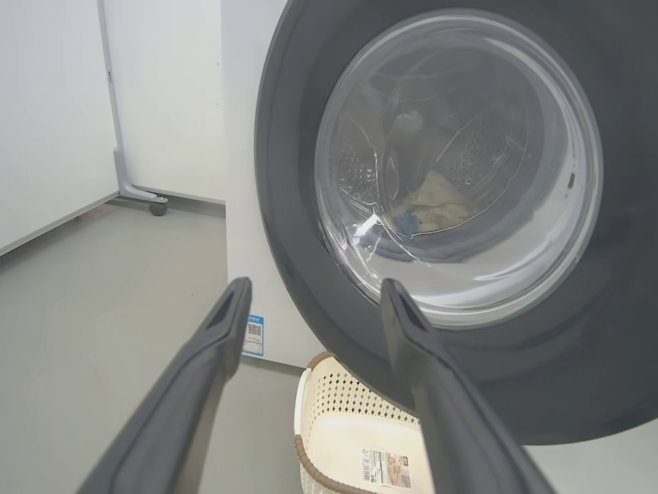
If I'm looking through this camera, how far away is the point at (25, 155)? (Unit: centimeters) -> 81.8
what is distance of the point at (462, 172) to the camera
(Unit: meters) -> 0.479
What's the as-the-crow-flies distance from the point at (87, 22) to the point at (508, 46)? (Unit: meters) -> 1.112
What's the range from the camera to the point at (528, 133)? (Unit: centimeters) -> 43.2
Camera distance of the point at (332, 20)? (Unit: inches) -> 14.2
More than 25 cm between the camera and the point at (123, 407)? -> Yes.
